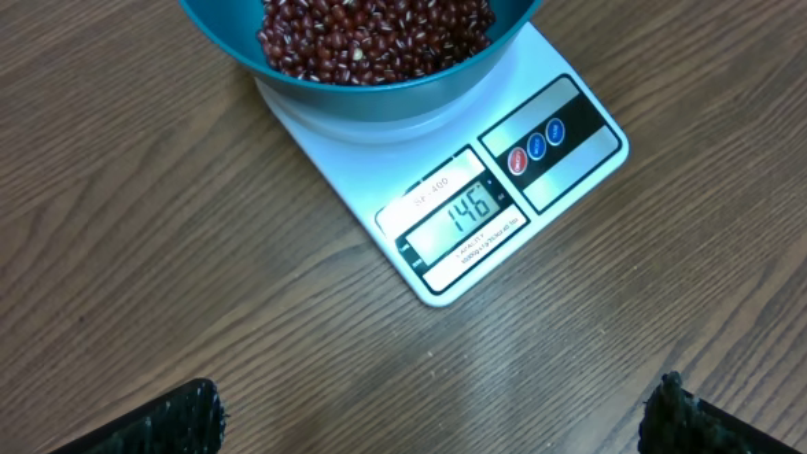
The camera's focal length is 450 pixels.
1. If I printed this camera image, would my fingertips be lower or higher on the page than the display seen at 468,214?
lower
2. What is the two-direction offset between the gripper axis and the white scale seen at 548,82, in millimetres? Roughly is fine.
right by 62 millimetres and up by 45 millimetres
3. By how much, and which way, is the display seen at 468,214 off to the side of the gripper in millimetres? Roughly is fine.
right by 15 millimetres
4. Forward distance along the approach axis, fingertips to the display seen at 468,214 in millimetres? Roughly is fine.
158 millimetres
